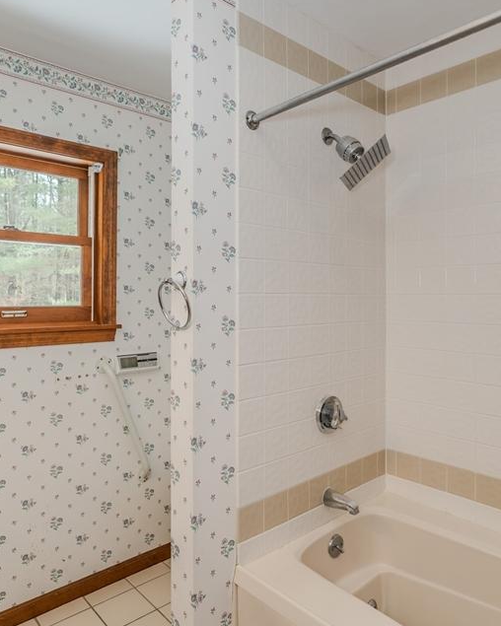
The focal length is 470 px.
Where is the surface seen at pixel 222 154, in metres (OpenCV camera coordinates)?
(-0.08, -0.48, 1.44)

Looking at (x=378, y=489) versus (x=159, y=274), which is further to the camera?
(x=159, y=274)

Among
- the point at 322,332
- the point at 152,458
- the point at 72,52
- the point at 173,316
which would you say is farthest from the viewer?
the point at 152,458

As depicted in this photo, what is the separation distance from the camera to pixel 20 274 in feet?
7.28

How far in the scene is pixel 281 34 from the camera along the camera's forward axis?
1.60 m

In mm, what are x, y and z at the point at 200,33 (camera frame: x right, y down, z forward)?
(-144, -808, 1378)

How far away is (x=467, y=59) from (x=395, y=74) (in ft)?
1.04

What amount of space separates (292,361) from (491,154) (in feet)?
3.51

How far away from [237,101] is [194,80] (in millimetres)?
158

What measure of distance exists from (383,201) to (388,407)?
91 cm

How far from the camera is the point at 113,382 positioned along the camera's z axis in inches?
93.9

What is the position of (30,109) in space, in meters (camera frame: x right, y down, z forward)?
(-0.99, -0.91, 2.15)

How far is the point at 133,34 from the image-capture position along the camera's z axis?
194cm

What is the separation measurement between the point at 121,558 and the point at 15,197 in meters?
1.90

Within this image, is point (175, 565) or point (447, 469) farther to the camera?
point (447, 469)

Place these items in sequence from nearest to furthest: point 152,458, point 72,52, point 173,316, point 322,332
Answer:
1. point 173,316
2. point 322,332
3. point 72,52
4. point 152,458

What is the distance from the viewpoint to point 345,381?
1.86m

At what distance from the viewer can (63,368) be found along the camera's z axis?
88.0 inches

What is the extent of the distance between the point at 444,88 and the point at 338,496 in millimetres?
1639

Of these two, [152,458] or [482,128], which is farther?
[152,458]

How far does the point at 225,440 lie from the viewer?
144 centimetres

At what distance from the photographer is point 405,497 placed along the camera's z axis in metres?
1.97

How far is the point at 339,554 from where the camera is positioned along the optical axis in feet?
5.55
